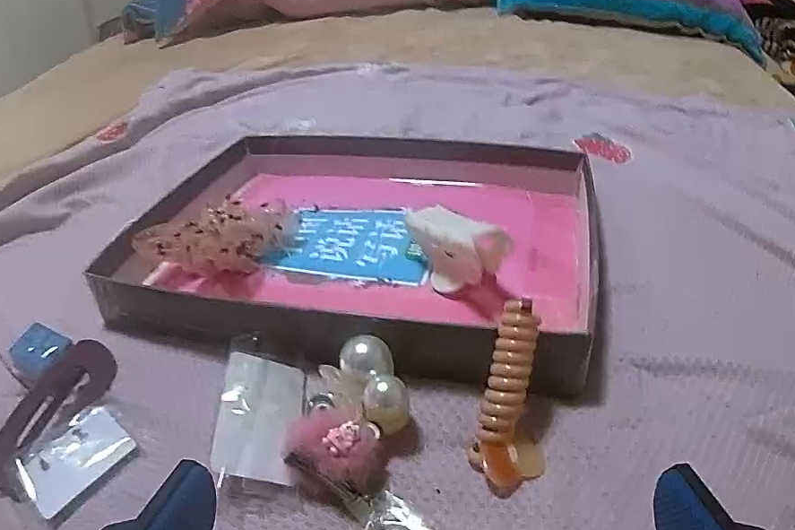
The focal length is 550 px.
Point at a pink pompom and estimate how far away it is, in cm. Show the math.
Location: (332, 442)
Edge pixels: (292, 425), (383, 468)
Size in pixels = sqrt((383 - 292)^2 + (468 - 425)^2) = 101 px
True size: about 4.3 cm
Distance = focal length * true size / size in pixels = 550 * 4.3 / 101 = 23.4 cm
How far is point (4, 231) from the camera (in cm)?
41.9
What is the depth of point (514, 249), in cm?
36.8
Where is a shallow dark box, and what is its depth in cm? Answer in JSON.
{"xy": [427, 349], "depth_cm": 26.4}
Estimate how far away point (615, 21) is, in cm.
105.1
